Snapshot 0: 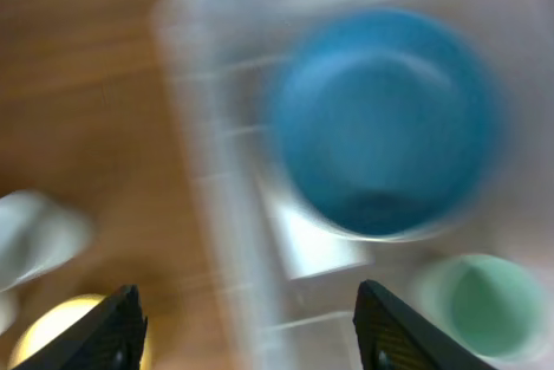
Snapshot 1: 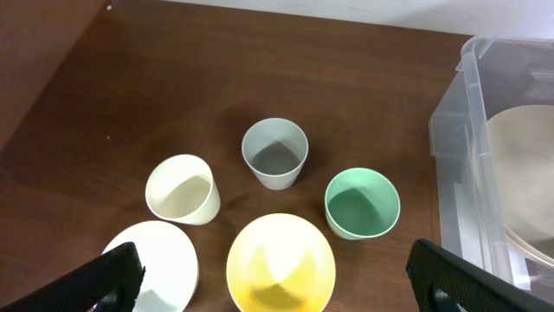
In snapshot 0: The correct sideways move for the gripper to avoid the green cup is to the left.
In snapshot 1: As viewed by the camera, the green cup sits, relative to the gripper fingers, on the right.
